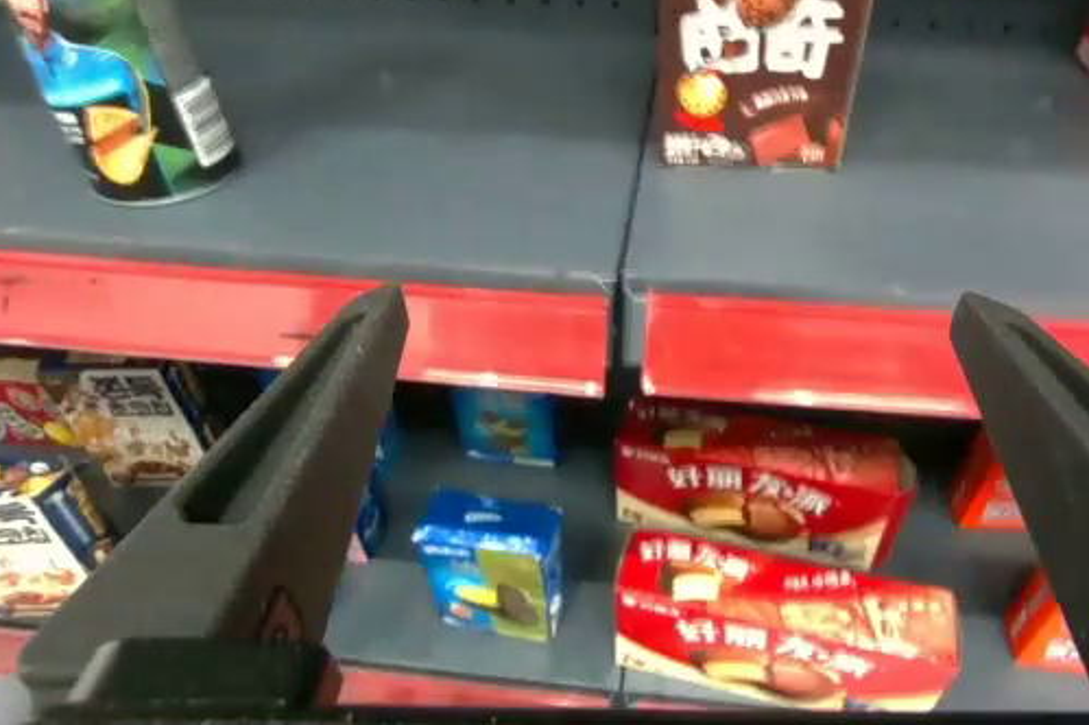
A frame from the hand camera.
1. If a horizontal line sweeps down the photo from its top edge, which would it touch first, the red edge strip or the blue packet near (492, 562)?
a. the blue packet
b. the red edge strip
b
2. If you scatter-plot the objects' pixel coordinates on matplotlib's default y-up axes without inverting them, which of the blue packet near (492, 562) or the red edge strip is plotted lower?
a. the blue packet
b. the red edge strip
b
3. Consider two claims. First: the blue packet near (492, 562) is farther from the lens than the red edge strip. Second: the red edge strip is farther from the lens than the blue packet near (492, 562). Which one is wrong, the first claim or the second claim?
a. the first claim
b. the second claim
b
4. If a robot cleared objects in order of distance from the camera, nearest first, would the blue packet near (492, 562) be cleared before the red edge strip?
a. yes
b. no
b
